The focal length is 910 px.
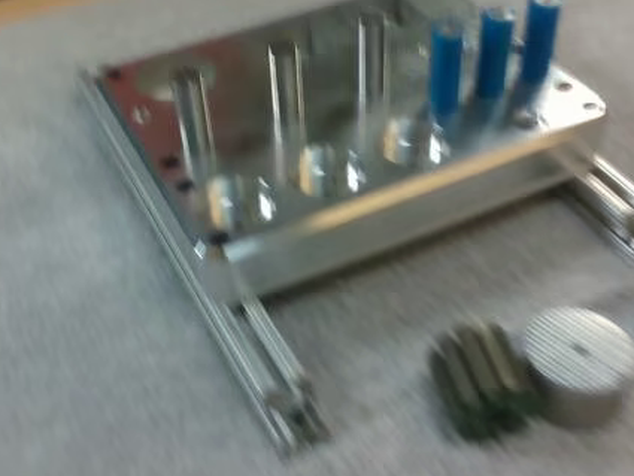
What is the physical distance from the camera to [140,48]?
0.662 m

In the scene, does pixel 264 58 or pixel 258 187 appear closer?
pixel 258 187

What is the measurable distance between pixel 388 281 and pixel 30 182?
0.755ft

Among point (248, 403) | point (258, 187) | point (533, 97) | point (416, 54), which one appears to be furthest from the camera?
point (416, 54)

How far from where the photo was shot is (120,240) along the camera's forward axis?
51.2cm

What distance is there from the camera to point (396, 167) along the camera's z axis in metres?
0.466

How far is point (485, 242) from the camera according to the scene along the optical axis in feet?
1.644

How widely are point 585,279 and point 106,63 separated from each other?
14.39 inches

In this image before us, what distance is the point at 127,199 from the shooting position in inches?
21.24

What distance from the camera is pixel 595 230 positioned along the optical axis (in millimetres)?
504

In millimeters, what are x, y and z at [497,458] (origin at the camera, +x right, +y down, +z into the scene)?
(80, 98, 399)

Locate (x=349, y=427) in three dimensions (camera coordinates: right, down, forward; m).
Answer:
(0.015, 0.087, 0.414)

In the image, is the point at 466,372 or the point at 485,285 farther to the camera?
the point at 485,285

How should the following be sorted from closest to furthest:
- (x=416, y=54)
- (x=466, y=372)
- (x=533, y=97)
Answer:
(x=466, y=372) < (x=533, y=97) < (x=416, y=54)

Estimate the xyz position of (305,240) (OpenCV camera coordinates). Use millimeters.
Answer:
(-6, 1, 442)

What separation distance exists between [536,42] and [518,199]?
8.7cm

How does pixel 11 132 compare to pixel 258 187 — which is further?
pixel 11 132

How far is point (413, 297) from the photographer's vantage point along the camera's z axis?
1.550ft

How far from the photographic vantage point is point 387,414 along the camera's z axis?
0.418m

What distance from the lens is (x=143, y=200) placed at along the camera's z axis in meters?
0.514

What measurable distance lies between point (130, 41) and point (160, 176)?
0.239 metres

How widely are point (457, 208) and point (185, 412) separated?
0.176 metres

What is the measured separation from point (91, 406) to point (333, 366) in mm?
117
